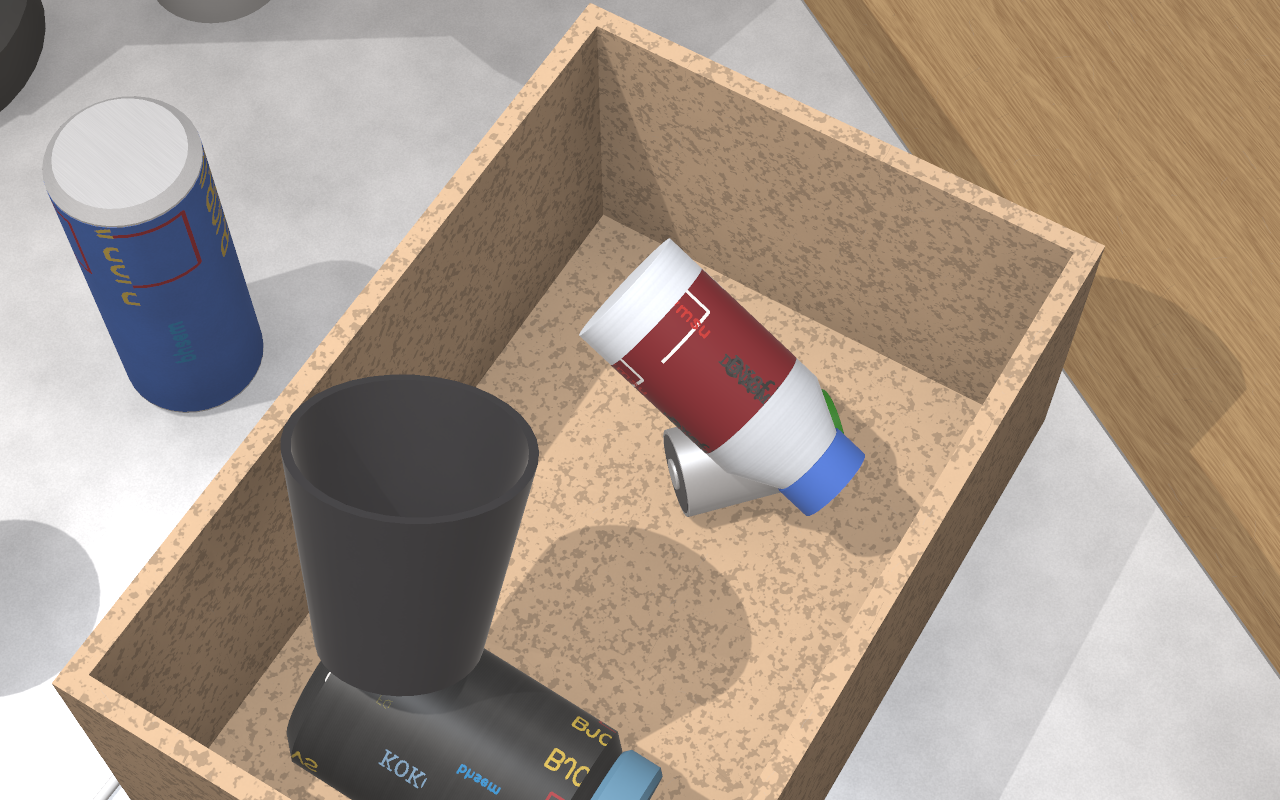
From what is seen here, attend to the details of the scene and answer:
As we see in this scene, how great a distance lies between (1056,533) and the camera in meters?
0.77

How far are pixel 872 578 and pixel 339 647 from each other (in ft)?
0.71

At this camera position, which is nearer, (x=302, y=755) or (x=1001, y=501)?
(x=302, y=755)

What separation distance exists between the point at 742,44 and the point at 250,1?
20.9 cm

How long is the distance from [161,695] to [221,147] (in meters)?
0.27

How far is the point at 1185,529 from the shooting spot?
5.125ft

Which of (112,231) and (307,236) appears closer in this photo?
(112,231)

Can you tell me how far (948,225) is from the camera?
27.90 inches

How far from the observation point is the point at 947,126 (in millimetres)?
1747

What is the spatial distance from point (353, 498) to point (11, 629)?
174 mm

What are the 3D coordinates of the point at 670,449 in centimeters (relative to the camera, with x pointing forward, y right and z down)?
(75.3, 1.1, 1.8)

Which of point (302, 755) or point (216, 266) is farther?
point (216, 266)

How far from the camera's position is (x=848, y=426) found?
2.571 ft

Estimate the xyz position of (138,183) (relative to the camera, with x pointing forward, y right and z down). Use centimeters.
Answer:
(68.0, -16.4, -7.1)

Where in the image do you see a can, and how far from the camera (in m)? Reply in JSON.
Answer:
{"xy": [155, 250], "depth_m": 0.693}

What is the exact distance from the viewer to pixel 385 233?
0.83 m

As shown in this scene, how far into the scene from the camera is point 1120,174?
1.72 metres

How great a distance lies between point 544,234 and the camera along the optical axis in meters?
0.78
